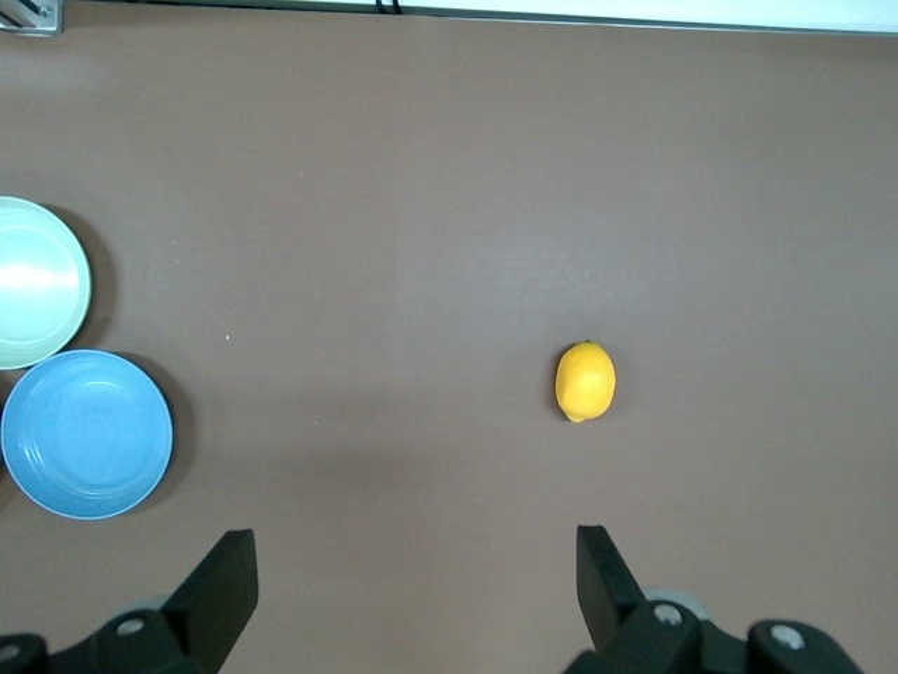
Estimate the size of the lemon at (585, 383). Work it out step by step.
Physical size ≈ 8.5 cm
Opposite edges: (585, 341), (585, 419)
Size in pixels = 419 − 341 = 78 px
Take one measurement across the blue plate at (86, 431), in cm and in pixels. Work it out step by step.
Physical size ≈ 19.7 cm
Opposite edges: (26, 373), (147, 494)
Size in pixels = √((147 − 26)² + (494 − 373)²) = 171 px
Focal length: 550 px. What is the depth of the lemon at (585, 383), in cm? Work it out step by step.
Distance = focal length × physical size / size in pixels = 550 × 8.5 / 78 = 59.9 cm
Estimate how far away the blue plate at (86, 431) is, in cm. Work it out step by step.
Distance = focal length × physical size / size in pixels = 550 × 19.7 / 171 = 63.4 cm
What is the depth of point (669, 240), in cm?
63.9
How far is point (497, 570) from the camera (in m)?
0.653
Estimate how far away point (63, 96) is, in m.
0.639
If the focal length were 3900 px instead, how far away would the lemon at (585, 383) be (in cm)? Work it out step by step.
Distance = focal length × physical size / size in pixels = 3900 × 8.5 / 78 = 425.0 cm
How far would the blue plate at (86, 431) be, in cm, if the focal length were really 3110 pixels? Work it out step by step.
Distance = focal length × physical size / size in pixels = 3110 × 19.7 / 171 = 358.3 cm
